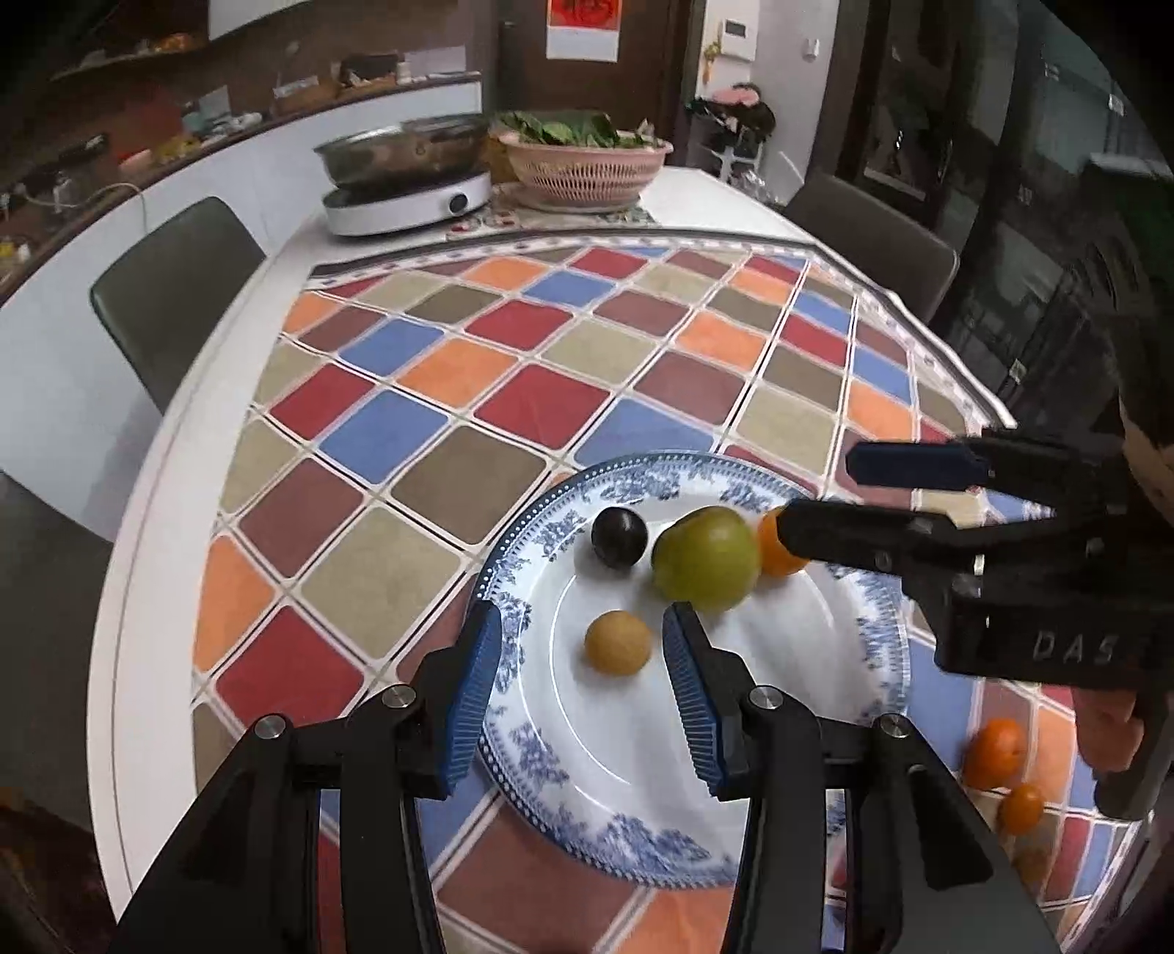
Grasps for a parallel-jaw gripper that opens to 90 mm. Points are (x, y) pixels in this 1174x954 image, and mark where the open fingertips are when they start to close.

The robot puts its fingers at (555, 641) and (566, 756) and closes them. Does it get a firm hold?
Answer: No

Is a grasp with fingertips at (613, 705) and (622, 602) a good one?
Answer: Yes

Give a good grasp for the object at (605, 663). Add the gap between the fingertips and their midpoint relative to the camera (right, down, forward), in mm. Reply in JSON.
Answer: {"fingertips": [[562, 631], [669, 671]], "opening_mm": 50, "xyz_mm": [15, 67, 189]}

